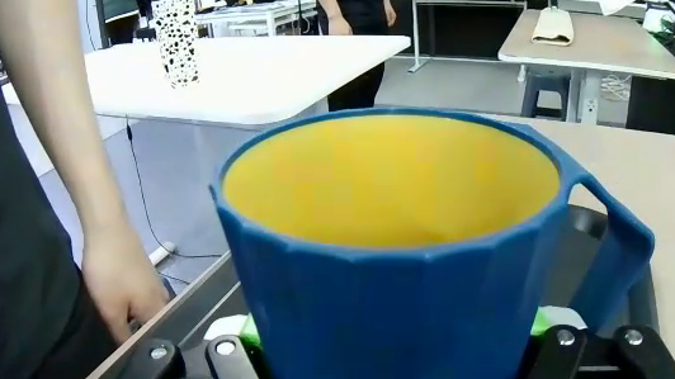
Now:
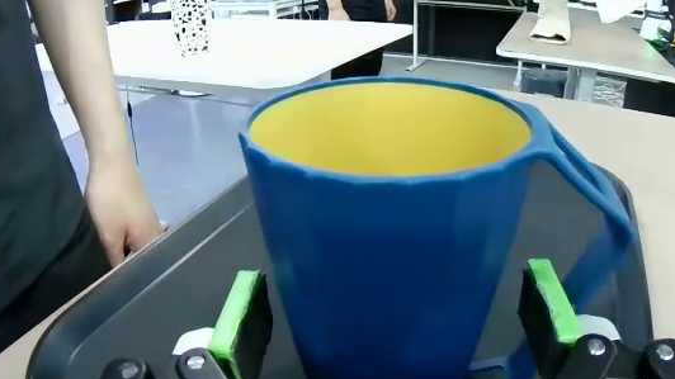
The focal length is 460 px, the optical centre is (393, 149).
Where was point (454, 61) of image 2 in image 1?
[457, 60]
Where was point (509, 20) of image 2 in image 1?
[510, 17]
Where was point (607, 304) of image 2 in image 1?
out of view
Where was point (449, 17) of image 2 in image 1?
[449, 14]
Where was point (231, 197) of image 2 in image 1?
[220, 277]
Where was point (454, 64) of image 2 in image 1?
[457, 62]
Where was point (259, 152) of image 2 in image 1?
moved
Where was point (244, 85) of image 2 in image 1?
[236, 120]
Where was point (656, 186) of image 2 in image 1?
out of view
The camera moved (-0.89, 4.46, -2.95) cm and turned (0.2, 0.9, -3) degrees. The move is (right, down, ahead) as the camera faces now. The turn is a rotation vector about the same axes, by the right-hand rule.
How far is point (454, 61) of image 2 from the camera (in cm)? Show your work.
Same point in image 1: (457, 60)
Lens distortion: small
Corrected for the turn = (457, 60) rotated by (-0.2, -0.9, 3) degrees = (454, 65)
Shift in y = 65 − 61 = 4 px, too small to triangulate
Estimated depth ≈ 435.6 cm
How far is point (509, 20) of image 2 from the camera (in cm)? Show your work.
Same point in image 1: (510, 17)
Lens distortion: too large to triangulate
Estimated depth ≈ 405.0 cm
